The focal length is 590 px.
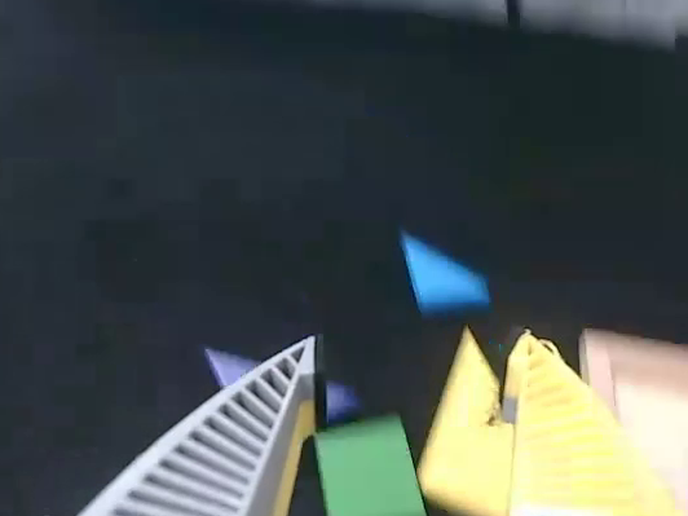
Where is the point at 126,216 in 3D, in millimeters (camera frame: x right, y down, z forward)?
(-120, -23, 325)

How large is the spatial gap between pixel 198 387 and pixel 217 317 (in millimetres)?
37

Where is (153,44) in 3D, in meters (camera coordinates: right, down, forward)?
(-0.141, -0.158, 0.438)

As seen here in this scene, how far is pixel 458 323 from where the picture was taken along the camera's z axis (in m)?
0.284

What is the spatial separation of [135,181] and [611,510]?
31.6cm

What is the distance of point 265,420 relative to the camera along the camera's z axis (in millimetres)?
101

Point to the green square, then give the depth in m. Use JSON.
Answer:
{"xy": [367, 479], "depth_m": 0.225}

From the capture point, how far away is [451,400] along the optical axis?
0.256m

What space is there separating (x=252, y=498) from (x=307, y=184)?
272 millimetres

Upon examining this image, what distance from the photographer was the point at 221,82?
0.409 meters

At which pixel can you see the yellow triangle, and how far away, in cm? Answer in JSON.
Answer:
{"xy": [468, 431], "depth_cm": 24.7}

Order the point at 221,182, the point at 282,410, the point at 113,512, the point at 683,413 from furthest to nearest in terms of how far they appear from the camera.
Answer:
1. the point at 221,182
2. the point at 683,413
3. the point at 282,410
4. the point at 113,512

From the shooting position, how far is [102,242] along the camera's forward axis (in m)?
0.313

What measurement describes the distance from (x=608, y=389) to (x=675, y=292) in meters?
0.077

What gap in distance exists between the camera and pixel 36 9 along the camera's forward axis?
0.466 m

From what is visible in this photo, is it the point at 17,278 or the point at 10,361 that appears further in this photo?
the point at 17,278

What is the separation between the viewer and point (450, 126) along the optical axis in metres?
0.383

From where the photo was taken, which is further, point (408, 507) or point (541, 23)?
point (541, 23)

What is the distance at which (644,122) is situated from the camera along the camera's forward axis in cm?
38.9
